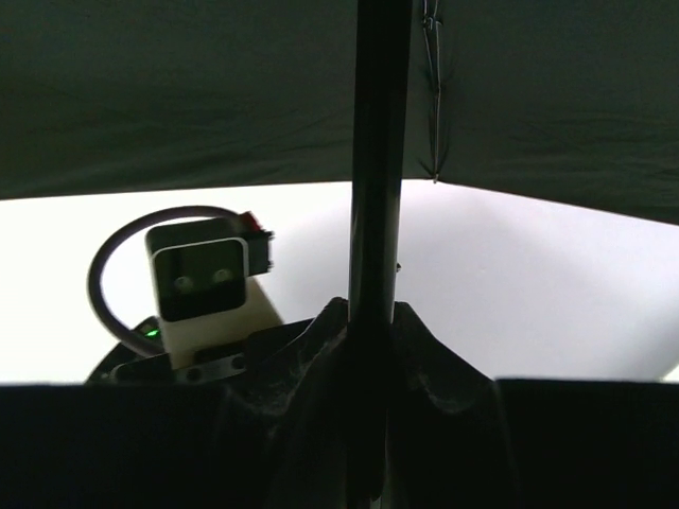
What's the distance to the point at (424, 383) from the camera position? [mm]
79mm.
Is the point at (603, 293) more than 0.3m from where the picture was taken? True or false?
True.
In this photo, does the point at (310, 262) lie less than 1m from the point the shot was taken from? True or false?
True.
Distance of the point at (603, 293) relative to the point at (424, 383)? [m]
0.686m.
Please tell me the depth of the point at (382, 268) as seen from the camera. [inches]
4.0in.
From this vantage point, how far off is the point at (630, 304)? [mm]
656mm.
